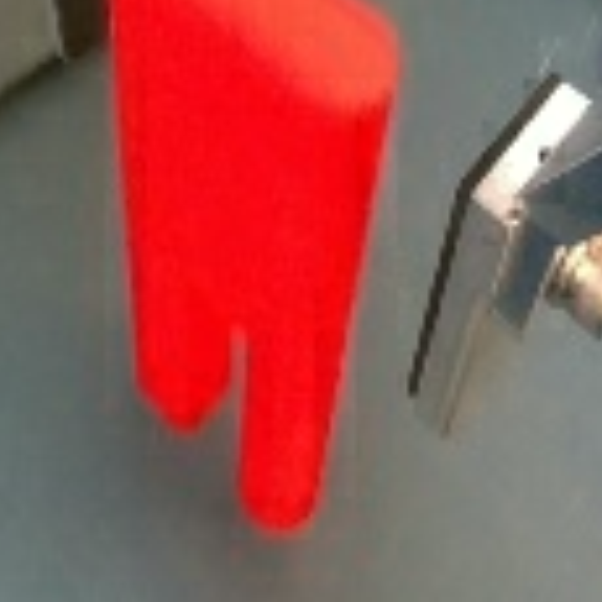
Prompt: Between pixel <180, 541> and pixel <458, 28>, how much farther out is the latter (centimetres)? Round it. Answer in JSON.
Response: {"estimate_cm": 10}

Prompt: Is the camera more than 40 centimeters away from pixel <49, 567>? Answer in JSON.
Response: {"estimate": false}

Prompt: the depth at pixel <28, 138> (centimetres)? Round it. Answer in JSON.
Response: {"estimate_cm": 25}

Prompt: What's the distance to pixel <159, 515> from the camera position (centimetres)? Round it. Answer in JSON.
Response: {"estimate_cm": 19}

